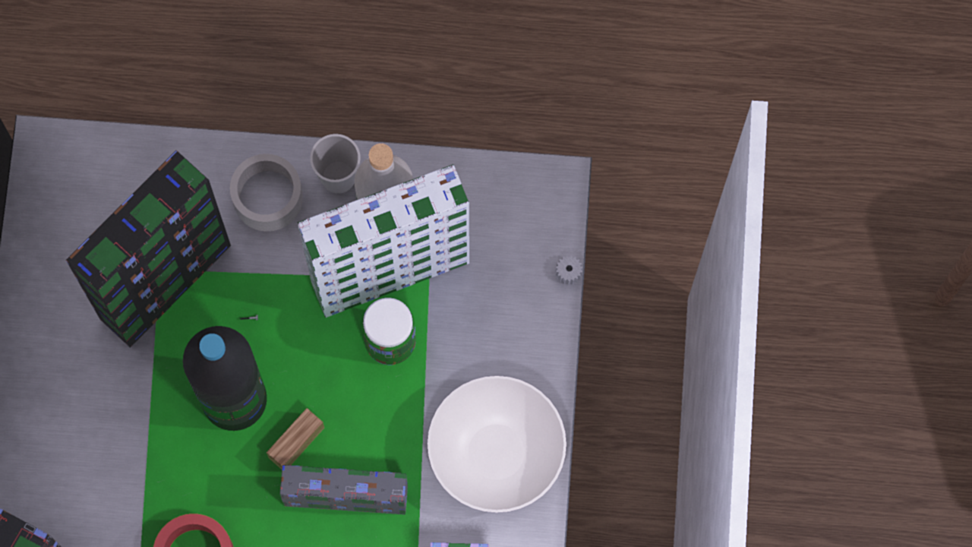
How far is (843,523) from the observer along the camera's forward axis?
425.6 centimetres

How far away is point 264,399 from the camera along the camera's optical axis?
3.477 metres

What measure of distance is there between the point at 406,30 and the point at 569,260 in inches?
40.99

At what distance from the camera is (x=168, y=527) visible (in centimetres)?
341.5

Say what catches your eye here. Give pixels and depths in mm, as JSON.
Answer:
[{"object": "box", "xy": [344, 489], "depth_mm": 3387}, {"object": "gear", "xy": [570, 265], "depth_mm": 3538}]

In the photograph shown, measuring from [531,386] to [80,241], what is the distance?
0.649 meters

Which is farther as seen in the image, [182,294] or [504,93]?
[504,93]

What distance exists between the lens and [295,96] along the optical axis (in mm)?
4437

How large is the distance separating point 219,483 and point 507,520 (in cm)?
38.5

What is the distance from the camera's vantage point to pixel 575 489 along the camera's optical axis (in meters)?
4.268

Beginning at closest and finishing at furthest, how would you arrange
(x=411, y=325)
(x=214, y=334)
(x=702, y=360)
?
(x=214, y=334)
(x=411, y=325)
(x=702, y=360)

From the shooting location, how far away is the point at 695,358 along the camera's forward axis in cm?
406.2

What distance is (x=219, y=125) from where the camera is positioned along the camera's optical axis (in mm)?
4423

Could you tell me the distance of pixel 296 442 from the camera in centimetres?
345.2

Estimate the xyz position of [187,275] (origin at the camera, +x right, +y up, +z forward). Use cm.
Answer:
(-39.7, -0.3, 349.7)

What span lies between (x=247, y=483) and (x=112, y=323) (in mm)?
279

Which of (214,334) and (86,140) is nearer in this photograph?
(214,334)

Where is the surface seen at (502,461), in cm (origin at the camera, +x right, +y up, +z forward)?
(2.2, -25.0, 348.5)
